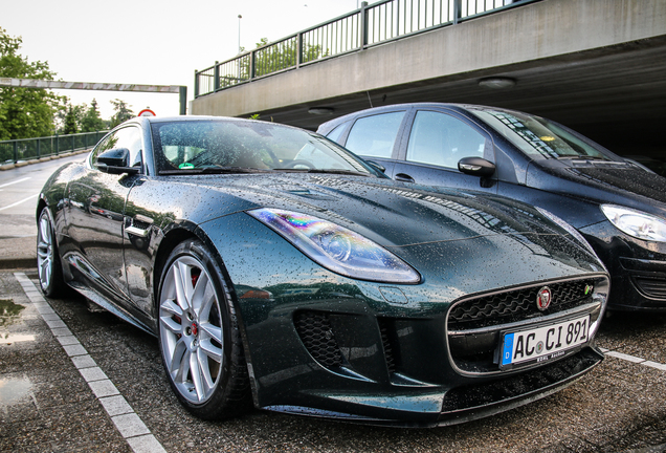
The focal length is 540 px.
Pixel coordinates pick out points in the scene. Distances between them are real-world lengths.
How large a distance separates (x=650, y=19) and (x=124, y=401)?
8638 millimetres

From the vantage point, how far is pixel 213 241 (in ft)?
6.66

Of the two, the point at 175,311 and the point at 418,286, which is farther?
the point at 175,311

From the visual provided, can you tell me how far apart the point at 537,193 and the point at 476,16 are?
781cm

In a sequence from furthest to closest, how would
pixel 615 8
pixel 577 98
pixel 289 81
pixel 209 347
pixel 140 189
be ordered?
pixel 289 81 → pixel 577 98 → pixel 615 8 → pixel 140 189 → pixel 209 347

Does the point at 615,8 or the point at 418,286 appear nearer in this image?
the point at 418,286

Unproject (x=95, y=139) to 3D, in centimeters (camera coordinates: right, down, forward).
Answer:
(-1892, -689, 4347)

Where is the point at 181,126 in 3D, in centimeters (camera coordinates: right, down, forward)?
(-86, -57, 312)

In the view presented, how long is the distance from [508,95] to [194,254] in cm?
1190

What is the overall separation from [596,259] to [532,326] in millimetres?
638

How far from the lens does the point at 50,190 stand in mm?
4160

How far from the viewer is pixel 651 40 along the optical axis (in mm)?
8031

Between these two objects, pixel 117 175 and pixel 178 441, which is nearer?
pixel 178 441

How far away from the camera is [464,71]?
34.7 ft

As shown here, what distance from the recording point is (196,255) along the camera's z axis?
83.0 inches

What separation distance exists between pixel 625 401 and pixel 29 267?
17.9ft

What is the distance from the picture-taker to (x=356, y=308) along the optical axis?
67.8 inches

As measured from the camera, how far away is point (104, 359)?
9.18 feet

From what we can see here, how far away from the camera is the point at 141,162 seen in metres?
2.92

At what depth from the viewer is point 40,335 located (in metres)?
3.21

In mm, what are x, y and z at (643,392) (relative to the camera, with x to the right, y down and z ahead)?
(1372, 733, 2408)

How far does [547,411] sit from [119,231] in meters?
2.17

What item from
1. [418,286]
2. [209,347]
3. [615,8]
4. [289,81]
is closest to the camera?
[418,286]
